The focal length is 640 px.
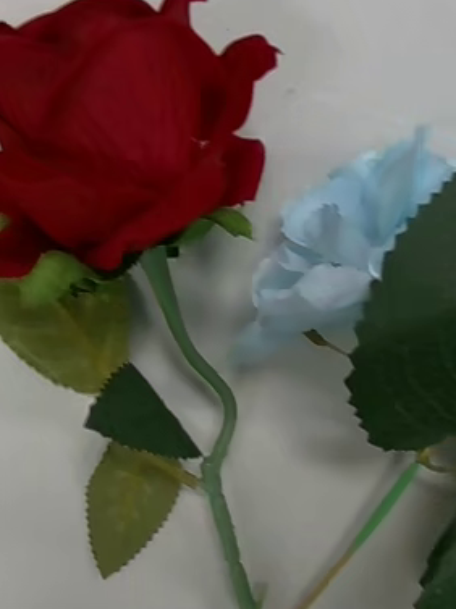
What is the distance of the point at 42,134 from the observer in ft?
0.493

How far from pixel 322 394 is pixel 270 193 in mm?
76

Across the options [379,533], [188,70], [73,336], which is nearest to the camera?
[188,70]

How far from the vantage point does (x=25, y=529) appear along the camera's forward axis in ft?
0.735

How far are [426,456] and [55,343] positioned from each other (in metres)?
0.145

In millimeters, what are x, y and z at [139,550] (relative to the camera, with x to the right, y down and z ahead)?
(-33, 91, 231)

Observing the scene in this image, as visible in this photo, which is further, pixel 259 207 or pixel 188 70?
pixel 259 207

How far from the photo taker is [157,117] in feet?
0.490

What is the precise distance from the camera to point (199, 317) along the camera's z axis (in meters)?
0.226

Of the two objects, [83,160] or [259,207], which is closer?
[83,160]

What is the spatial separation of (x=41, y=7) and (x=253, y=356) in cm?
12.8

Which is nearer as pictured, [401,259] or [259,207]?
[401,259]

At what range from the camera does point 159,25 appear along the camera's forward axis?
143 millimetres

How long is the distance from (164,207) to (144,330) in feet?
0.263

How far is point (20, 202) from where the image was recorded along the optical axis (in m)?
0.151

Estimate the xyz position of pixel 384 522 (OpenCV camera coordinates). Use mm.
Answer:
(63, 88, 245)

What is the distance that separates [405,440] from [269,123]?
11.6cm

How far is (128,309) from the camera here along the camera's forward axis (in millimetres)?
221

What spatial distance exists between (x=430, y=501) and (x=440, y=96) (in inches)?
6.21

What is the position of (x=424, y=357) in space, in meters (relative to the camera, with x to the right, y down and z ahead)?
(0.052, 0.014, 0.165)

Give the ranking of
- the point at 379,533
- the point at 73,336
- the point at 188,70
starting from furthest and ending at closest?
1. the point at 379,533
2. the point at 73,336
3. the point at 188,70

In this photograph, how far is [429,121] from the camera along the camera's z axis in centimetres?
23.1

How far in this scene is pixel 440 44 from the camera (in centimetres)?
22.9
